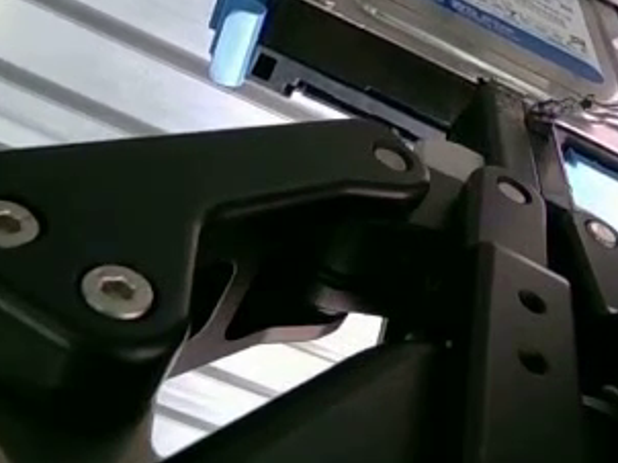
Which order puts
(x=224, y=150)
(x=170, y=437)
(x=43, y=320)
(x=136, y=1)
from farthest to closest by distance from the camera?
(x=170, y=437) > (x=136, y=1) > (x=224, y=150) > (x=43, y=320)

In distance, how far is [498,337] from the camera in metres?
0.084

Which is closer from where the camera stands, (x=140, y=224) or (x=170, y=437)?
(x=140, y=224)

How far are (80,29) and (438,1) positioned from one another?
0.652 feet

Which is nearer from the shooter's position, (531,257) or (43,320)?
(43,320)

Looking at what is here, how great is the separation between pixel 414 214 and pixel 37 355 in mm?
55

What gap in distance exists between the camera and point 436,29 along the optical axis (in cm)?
17.2

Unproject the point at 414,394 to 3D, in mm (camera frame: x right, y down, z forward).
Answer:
(11, 17, 83)

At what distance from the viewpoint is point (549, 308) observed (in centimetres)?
9.1

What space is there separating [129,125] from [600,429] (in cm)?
30.4

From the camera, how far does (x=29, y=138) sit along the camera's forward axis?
0.375 meters

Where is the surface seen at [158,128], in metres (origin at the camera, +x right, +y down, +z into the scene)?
(-0.063, -0.045, 0.361)

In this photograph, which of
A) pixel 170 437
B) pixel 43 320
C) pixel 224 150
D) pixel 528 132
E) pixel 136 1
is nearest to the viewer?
pixel 43 320

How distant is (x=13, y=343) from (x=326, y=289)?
0.157ft

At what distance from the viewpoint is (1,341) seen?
7.5 centimetres

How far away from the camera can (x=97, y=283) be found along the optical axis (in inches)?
3.06

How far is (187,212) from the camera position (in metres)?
0.089

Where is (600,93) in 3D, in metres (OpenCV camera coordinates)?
(0.069, -0.033, 0.183)

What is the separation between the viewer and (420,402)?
82 millimetres

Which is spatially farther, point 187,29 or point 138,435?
point 187,29

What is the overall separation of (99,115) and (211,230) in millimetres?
286

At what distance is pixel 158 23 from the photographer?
1.095 feet

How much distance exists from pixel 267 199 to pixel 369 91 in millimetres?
78
